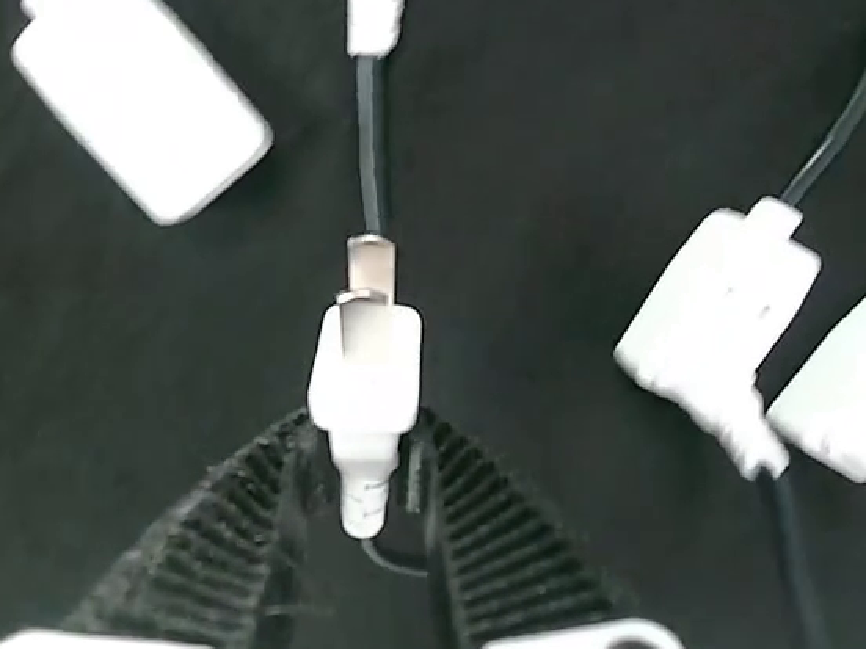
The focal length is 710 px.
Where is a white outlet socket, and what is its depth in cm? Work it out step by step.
Location: (138, 90)
Edge pixels: (74, 136), (189, 32)
Apparent size = √((189 - 74)² + (136 - 32)²) = 155 px
True size ≈ 3.4 cm
Distance = focal length · true size / apparent size = 710 · 3.4 / 155 = 15.6 cm
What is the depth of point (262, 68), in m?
0.17
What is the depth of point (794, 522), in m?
0.23
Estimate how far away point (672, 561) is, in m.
0.23
